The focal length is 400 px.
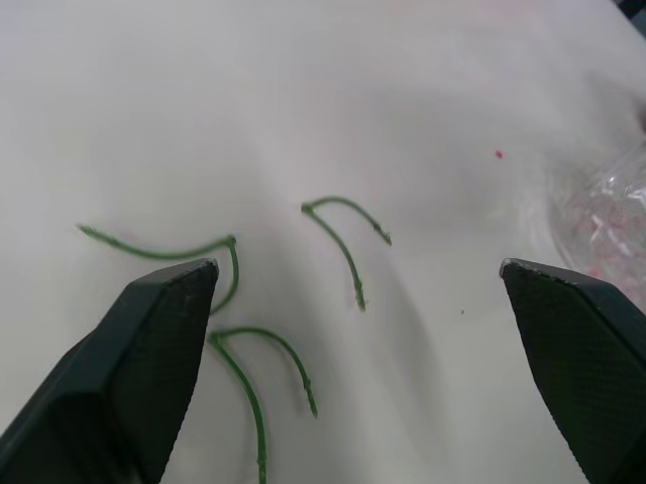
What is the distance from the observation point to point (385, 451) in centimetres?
13.6

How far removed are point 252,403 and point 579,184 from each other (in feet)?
0.957

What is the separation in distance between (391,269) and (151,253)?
97 millimetres

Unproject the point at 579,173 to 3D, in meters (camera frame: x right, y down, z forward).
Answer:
(0.194, -0.052, 0.305)

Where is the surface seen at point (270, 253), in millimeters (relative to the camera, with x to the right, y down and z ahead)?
(-22, 5, 153)

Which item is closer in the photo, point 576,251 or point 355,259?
point 355,259

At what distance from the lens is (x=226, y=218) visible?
0.151 meters

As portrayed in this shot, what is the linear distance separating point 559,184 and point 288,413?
0.255 m

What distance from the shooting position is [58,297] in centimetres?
11.2

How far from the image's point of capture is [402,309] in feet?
0.551

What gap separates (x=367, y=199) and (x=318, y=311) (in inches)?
2.54

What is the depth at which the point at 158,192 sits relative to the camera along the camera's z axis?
143mm

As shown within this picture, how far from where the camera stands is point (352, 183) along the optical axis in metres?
0.190

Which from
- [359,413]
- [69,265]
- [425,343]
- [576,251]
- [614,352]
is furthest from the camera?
[576,251]

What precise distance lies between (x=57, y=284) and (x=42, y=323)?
0.012 meters

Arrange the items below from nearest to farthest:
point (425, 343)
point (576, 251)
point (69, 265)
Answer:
point (69, 265) < point (425, 343) < point (576, 251)

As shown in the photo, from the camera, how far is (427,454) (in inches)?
5.56

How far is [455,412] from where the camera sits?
0.504 feet

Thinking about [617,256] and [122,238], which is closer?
[122,238]

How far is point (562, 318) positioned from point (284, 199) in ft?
0.381

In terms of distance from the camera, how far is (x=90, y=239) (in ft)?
0.409

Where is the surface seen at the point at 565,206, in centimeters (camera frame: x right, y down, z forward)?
(16.4, -2.4, 27.3)

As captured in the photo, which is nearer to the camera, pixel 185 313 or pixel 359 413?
pixel 185 313
